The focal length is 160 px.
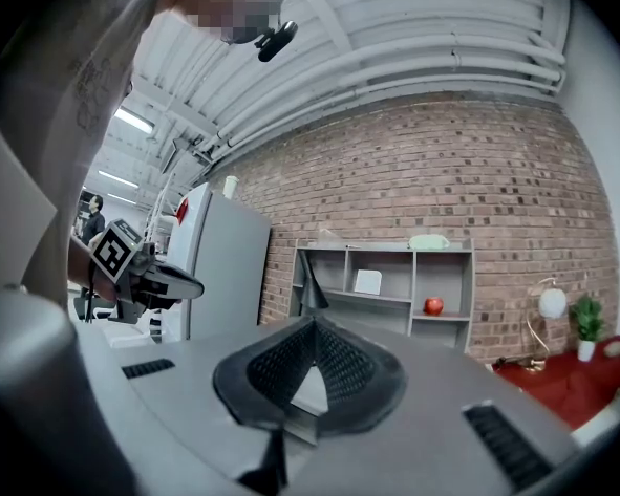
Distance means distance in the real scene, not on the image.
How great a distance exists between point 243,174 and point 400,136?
5.607 feet

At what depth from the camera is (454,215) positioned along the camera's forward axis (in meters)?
0.61

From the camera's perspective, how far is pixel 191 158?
2047mm

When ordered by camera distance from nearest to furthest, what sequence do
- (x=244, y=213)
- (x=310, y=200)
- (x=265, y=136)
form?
1. (x=244, y=213)
2. (x=310, y=200)
3. (x=265, y=136)

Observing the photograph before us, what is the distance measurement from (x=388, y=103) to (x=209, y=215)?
1.53m

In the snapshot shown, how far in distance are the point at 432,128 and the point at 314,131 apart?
98.5 cm

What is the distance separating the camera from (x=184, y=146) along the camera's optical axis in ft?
6.43

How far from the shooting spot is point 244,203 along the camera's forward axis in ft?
5.21

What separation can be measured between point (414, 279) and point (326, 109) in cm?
164.2

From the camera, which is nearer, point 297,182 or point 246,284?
point 246,284

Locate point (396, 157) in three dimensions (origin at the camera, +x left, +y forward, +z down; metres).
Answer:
(-0.534, 0.818, -0.557)

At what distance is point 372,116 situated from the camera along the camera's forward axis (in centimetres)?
94.6

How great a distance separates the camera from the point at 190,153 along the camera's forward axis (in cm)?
196.5

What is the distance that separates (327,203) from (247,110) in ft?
4.23

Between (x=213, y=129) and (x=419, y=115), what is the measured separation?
2.48m

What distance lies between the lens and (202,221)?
0.75m

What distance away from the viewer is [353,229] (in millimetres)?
903

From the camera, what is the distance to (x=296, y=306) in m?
0.92

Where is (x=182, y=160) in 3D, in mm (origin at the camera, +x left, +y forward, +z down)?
(2241, 2079, -1484)

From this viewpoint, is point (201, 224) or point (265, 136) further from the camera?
point (265, 136)

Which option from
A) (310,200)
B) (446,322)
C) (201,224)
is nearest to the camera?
(446,322)

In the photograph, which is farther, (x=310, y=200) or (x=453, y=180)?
(x=310, y=200)

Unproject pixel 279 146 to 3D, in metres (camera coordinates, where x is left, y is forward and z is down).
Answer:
(0.328, 1.475, -1.077)
